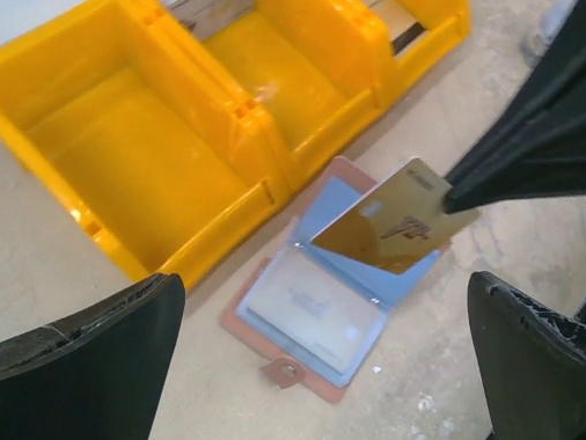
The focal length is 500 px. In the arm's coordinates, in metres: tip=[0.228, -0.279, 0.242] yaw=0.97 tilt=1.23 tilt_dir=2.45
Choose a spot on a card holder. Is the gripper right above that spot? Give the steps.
Card holder: pixel (315, 300)
Where the gripper would land: (257, 353)
Gap right in the picture ≈ 0.039 m
Gap up in the picture ≈ 0.037 m
Picture right, in the arm's axes = (cos(yaw), sin(yaw)) = (cos(0.97), sin(0.97)) = (0.565, 0.825)
Picture up, in the arm's axes = (-sin(yaw), cos(yaw)) = (-0.825, 0.565)
Move = gap right * picture right + gap up * picture up = 0.039 * (0.565, 0.825) + 0.037 * (-0.825, 0.565) = (-0.008, 0.053) m
New position = tip + move = (0.228, -0.279) + (-0.008, 0.053) = (0.220, -0.226) m
Distance to move = sqrt((-0.008)^2 + 0.053^2) = 0.054 m
Lined up (within 0.02 m)? 0.054 >= 0.02, so no
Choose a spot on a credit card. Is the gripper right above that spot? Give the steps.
Credit card: pixel (394, 227)
Where the gripper would land: (257, 353)
Gap right in the picture ≈ 0.042 m
Gap up in the picture ≈ 0.038 m
Picture right, in the arm's axes = (cos(yaw), sin(yaw)) = (cos(0.97), sin(0.97)) = (0.565, 0.825)
Picture up, in the arm's axes = (-sin(yaw), cos(yaw)) = (-0.825, 0.565)
Move = gap right * picture right + gap up * picture up = 0.042 * (0.565, 0.825) + 0.038 * (-0.825, 0.565) = (-0.008, 0.056) m
New position = tip + move = (0.228, -0.279) + (-0.008, 0.056) = (0.220, -0.223) m
Distance to move = sqrt((-0.008)^2 + 0.056^2) = 0.057 m
Lined up (within 0.02 m)? 0.057 >= 0.02, so no
